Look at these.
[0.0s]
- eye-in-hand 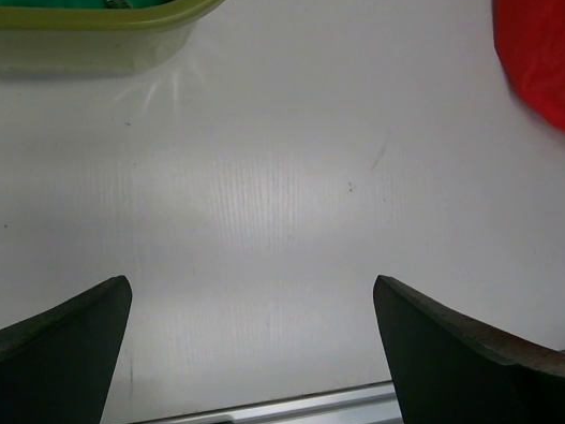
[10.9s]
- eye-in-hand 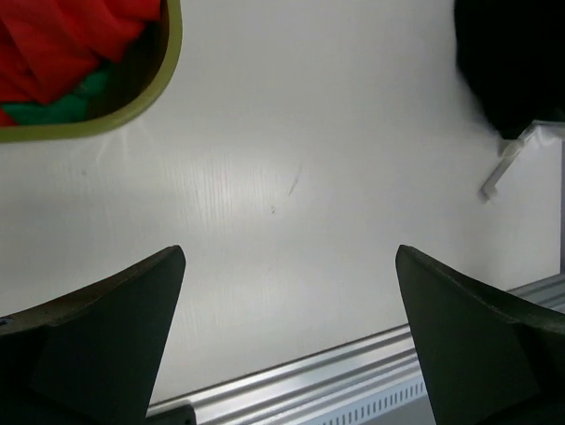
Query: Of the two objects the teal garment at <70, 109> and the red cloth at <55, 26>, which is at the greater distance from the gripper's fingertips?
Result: the teal garment
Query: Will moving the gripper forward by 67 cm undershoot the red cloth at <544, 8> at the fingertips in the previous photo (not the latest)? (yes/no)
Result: no
